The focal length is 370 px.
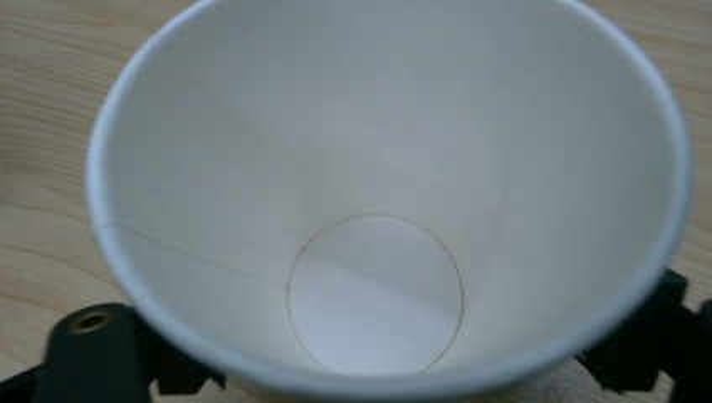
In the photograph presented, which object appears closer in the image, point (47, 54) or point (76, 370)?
point (76, 370)

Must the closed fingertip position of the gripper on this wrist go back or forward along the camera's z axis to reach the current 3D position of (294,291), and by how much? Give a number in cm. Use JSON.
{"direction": "back", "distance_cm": 2.2}

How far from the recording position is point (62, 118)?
0.546 ft

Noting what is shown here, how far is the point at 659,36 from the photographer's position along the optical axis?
185 mm

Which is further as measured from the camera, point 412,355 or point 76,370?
point 412,355

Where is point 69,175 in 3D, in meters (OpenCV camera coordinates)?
(-0.116, -0.010, 0.147)

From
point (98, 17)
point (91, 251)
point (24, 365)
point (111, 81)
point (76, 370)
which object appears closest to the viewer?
point (76, 370)

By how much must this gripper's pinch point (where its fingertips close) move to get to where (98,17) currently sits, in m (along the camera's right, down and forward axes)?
(-0.160, -0.114, 0.100)

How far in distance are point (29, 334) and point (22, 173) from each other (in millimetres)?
74

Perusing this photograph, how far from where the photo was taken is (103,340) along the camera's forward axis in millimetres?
53

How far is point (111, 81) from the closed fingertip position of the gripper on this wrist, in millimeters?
161

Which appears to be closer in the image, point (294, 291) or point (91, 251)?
point (294, 291)

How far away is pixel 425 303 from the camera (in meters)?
0.088

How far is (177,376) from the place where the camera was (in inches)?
2.48

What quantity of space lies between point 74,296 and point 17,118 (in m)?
0.107

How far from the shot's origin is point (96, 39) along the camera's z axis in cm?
20.0

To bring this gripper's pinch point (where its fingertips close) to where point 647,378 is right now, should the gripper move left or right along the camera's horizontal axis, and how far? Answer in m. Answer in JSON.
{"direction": "right", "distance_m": 0.041}

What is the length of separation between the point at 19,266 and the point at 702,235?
234 millimetres

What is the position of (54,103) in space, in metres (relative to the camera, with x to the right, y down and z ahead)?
(-0.143, -0.047, 0.172)

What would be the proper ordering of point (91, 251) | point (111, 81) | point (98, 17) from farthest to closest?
point (98, 17), point (111, 81), point (91, 251)

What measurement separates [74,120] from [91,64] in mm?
41

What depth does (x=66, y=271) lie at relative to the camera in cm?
12.4

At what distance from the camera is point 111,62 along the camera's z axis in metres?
0.188

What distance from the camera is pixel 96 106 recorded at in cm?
17.0

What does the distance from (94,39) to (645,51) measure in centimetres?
28.8

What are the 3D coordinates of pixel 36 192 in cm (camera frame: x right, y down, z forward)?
(-12.6, -0.4, 14.3)
